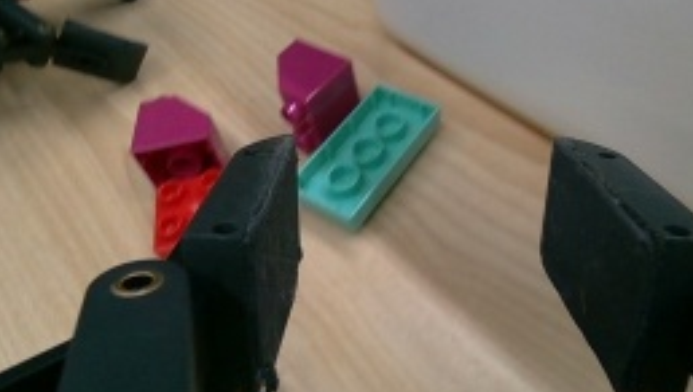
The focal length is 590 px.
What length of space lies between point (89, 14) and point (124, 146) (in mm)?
129

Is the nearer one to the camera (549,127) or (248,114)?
(549,127)

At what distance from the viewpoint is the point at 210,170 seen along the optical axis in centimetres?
22.7

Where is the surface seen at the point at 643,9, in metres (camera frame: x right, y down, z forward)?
(0.080, -0.050, 0.150)

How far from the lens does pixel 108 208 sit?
0.256m

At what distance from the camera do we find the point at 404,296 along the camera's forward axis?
0.204 m

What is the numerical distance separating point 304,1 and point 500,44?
0.149m

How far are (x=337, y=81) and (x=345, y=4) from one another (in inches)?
3.91

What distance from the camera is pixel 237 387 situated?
0.264ft

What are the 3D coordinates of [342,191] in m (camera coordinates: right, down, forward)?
(-0.001, -0.002, 0.221)

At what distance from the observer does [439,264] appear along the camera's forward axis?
209 millimetres

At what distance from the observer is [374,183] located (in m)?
0.218

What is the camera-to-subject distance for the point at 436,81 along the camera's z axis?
0.265 metres

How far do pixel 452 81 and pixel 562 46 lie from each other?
0.082 m

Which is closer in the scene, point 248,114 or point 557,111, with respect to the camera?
point 557,111

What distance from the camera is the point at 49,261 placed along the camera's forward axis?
0.244 meters

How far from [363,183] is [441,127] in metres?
0.047

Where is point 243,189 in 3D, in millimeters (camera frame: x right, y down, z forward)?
(-15, -1, 86)

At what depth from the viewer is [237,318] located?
0.077 metres

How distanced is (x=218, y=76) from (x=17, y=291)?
132 millimetres

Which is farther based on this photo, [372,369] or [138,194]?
[138,194]

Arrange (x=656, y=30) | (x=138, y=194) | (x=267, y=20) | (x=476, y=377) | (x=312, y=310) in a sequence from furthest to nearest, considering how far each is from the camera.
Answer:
(x=267, y=20), (x=138, y=194), (x=312, y=310), (x=476, y=377), (x=656, y=30)

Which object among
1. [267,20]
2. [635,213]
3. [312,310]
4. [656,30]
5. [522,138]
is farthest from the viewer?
[267,20]
